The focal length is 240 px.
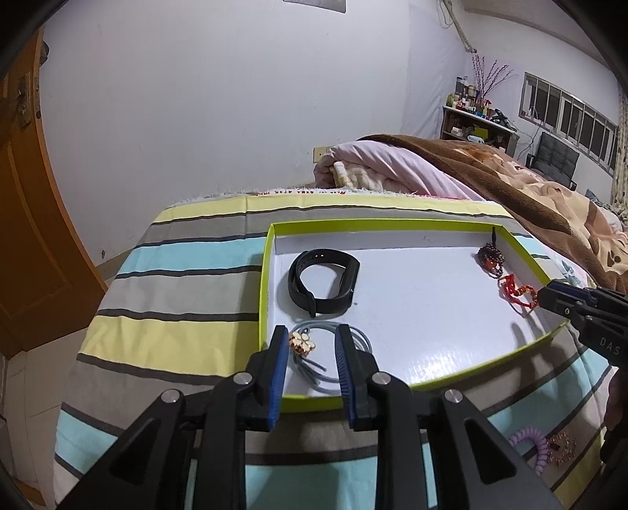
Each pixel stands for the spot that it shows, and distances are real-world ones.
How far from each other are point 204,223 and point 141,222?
937 mm

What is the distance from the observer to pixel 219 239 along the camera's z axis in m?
0.244

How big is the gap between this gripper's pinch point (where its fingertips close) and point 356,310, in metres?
0.058

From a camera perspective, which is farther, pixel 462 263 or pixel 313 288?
pixel 462 263

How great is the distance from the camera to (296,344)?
139mm

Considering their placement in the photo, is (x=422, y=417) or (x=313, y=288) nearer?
(x=422, y=417)

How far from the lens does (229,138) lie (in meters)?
0.941

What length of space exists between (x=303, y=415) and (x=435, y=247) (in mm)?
211

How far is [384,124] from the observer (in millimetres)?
1389

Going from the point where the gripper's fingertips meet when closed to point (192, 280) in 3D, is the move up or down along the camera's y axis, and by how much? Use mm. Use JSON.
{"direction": "up", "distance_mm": 25}

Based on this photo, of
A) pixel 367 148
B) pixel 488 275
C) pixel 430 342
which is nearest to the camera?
pixel 430 342

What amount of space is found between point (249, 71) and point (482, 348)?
120.1cm

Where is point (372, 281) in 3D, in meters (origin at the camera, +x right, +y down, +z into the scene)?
(0.052, 0.010, 0.200)

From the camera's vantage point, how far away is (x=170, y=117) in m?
0.728

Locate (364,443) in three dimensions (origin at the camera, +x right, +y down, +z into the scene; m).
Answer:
(0.030, 0.097, 0.107)

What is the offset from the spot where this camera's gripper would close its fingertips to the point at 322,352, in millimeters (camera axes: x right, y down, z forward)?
(8, 18, 19)

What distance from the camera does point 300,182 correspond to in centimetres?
131.5

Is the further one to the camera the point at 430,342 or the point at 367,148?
the point at 367,148

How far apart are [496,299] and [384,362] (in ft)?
0.460

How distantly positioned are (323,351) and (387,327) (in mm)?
51

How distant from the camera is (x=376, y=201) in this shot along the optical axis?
0.306m

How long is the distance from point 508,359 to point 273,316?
18.0cm

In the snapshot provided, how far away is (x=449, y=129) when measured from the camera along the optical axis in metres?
1.738

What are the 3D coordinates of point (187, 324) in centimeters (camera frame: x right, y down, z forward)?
(-9.4, 4.1, 16.4)

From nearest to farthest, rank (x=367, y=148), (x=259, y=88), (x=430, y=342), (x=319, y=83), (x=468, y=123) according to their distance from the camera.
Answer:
(x=430, y=342)
(x=367, y=148)
(x=259, y=88)
(x=319, y=83)
(x=468, y=123)

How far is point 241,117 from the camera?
2.973 feet

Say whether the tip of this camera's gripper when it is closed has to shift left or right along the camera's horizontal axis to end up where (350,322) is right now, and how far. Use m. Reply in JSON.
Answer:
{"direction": "right", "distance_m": 0.028}
